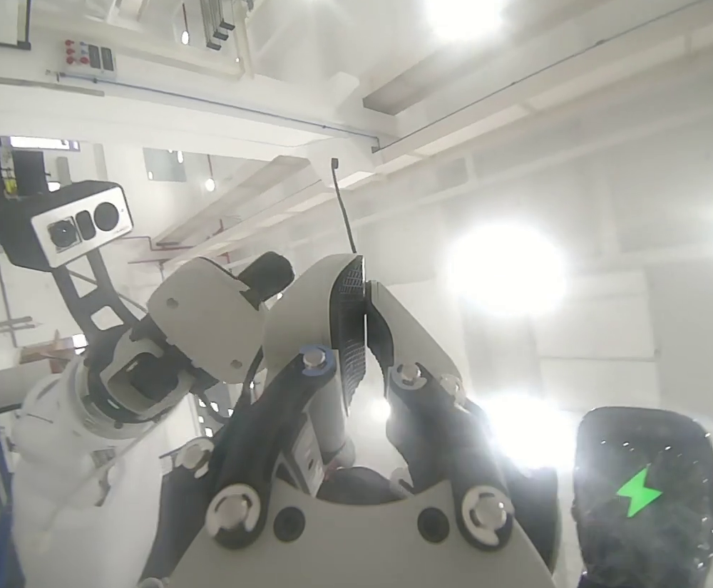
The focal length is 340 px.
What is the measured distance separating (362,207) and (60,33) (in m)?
4.738

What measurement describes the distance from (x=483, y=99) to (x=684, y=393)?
450.3 cm

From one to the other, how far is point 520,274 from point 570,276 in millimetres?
657

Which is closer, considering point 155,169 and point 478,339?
point 478,339

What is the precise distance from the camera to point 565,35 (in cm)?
358.1

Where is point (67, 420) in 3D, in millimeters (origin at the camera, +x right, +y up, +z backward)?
(-208, -91, -241)

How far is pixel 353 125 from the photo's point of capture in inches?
203.02

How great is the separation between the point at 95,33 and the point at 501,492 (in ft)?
16.097

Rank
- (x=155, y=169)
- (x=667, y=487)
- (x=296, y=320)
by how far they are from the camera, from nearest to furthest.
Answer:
(x=296, y=320) → (x=667, y=487) → (x=155, y=169)

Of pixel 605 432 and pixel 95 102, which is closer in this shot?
pixel 605 432

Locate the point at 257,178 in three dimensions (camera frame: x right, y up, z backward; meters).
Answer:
(-1.954, 2.287, -6.733)

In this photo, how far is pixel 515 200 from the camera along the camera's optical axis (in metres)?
4.863

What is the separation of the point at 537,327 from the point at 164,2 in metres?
7.083

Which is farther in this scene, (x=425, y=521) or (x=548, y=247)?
(x=548, y=247)

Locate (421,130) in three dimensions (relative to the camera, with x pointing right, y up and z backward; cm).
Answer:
(95.9, 240.1, -491.2)

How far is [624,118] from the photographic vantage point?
3791mm

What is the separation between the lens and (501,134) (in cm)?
478.7

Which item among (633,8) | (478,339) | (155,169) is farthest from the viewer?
(155,169)

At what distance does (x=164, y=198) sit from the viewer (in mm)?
7558

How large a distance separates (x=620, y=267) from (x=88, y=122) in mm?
6531

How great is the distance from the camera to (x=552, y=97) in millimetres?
3925

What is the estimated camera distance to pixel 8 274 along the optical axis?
18.798ft

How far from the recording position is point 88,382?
22.3cm
